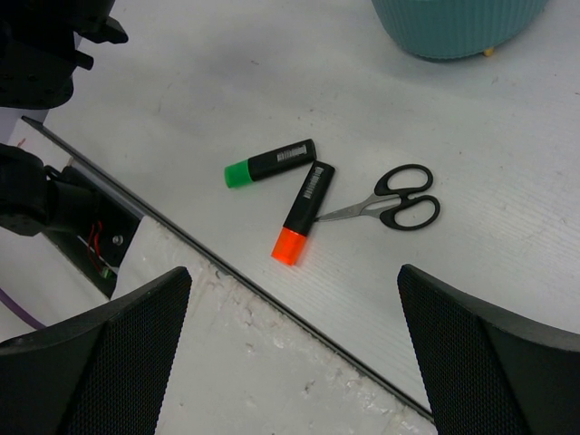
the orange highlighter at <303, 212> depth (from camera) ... 0.344 m
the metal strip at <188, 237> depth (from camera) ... 0.420 m
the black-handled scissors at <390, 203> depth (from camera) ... 0.321 m
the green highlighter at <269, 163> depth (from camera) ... 0.369 m
